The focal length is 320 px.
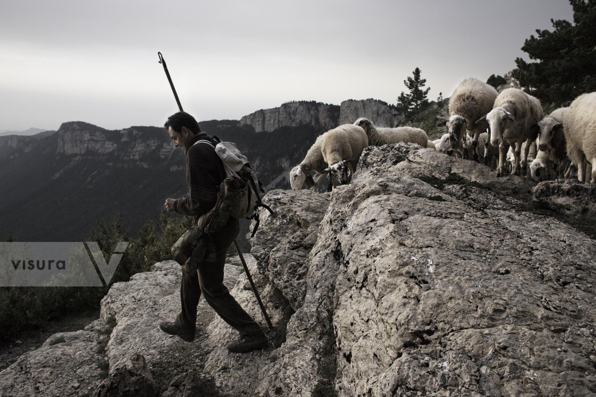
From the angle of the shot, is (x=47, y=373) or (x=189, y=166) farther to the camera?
(x=47, y=373)

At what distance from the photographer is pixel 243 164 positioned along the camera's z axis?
4055mm

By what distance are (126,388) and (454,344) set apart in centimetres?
383

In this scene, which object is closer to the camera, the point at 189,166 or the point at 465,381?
the point at 465,381

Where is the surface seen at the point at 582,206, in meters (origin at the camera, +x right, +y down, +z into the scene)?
(3.52, 0.09, 3.89)

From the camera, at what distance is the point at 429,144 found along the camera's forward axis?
11.9 metres

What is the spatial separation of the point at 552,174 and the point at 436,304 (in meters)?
7.69

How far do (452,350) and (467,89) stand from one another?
6.55 m

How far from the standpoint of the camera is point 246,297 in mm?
6046

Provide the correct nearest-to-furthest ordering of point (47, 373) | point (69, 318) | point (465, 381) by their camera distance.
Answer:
point (465, 381) < point (47, 373) < point (69, 318)

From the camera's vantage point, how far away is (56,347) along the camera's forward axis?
18.7 feet

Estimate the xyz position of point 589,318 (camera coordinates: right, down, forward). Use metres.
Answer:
(2.05, 0.85, 2.21)

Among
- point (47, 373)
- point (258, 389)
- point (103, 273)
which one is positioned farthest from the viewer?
point (103, 273)

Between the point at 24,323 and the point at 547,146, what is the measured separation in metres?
13.9

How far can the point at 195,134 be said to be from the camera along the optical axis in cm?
436

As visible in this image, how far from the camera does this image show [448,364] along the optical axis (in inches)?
83.5

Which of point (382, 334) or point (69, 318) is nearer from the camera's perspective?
point (382, 334)

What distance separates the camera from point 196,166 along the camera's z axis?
392cm

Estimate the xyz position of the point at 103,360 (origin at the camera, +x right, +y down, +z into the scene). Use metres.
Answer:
(-3.36, 2.80, 5.48)

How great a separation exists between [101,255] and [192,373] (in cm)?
1205

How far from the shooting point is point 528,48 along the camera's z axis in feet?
59.8

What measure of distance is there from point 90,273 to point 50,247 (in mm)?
7960

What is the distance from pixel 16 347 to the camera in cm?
813
